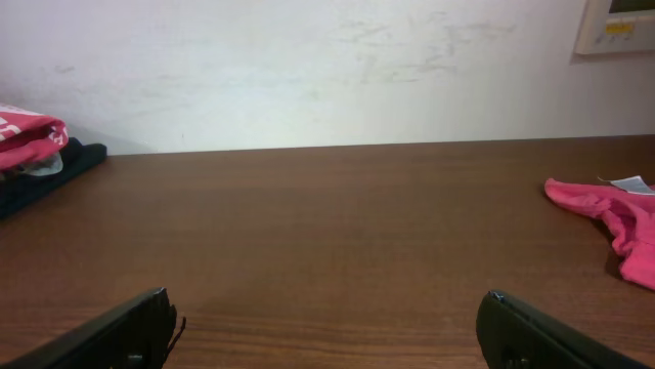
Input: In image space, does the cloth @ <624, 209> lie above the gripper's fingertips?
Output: Yes.
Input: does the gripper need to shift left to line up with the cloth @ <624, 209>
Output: no
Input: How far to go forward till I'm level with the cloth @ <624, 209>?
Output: Measured along the approach axis, the fingertips are short of the cloth @ <624, 209> by 24.1 centimetres.
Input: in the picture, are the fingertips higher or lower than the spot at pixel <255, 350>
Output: The fingertips are higher in the picture.
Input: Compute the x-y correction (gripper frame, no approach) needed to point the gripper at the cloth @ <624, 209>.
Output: To center the cloth @ <624, 209> on the tool axis, the gripper moves 32.1 centimetres to the right and 10.1 centimetres down.
